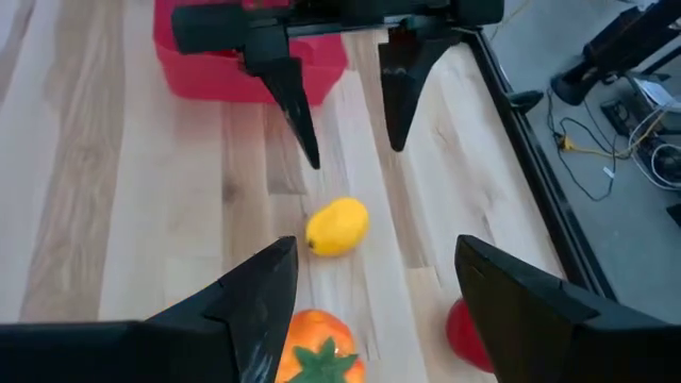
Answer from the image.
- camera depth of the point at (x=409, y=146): 0.439 meters.
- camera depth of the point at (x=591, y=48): 2.543 meters.
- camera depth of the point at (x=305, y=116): 0.206 meters.
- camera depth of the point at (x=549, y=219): 0.454 meters.
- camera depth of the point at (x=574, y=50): 2.925 meters.
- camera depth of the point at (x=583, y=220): 1.938 meters.
